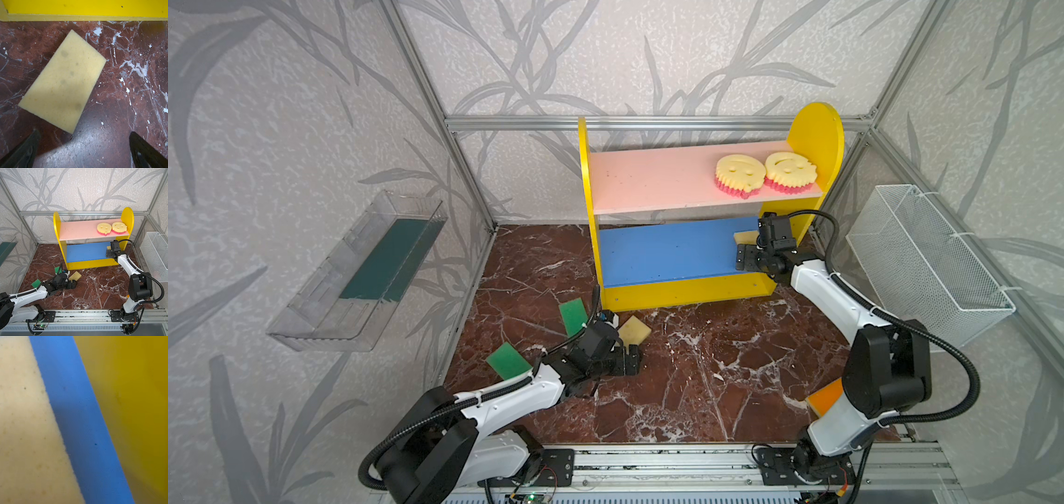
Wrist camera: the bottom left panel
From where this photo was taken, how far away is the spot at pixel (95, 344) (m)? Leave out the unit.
0.130
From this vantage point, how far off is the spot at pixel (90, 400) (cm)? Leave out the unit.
13.9
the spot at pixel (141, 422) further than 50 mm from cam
yes
